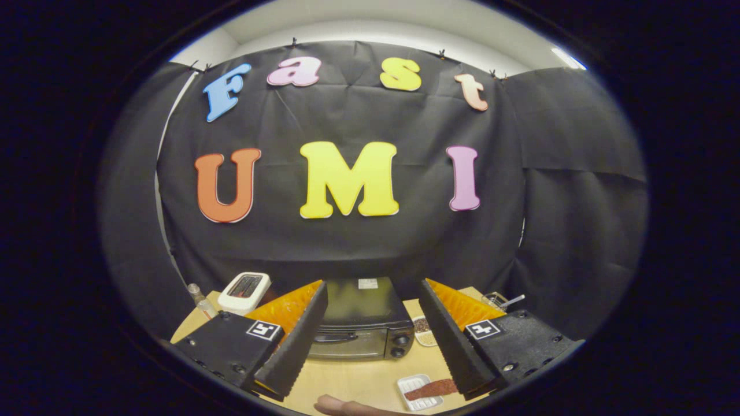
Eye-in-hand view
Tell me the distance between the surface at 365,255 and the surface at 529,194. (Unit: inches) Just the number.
34.0
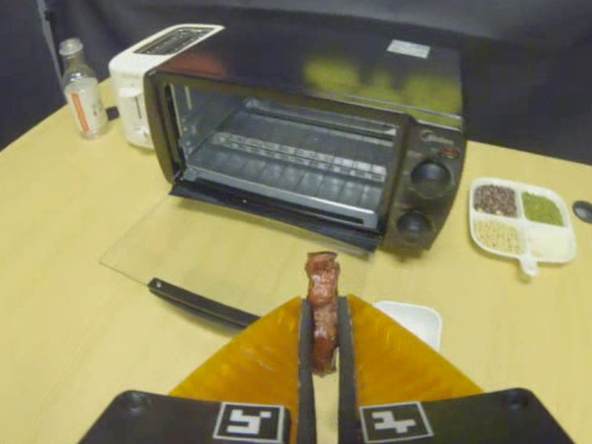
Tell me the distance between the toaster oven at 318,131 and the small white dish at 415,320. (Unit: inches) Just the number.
13.2
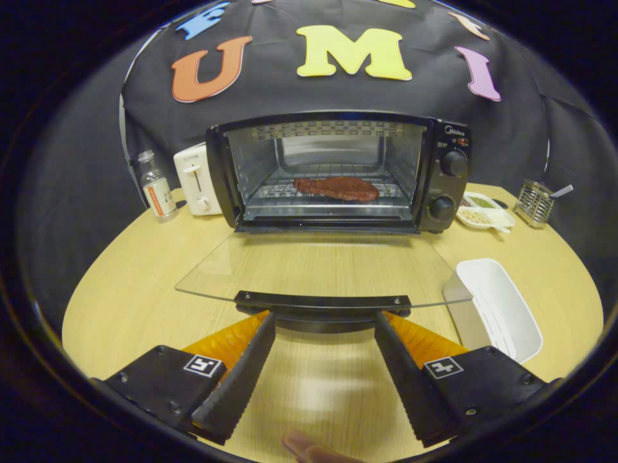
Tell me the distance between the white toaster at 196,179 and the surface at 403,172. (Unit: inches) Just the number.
14.2
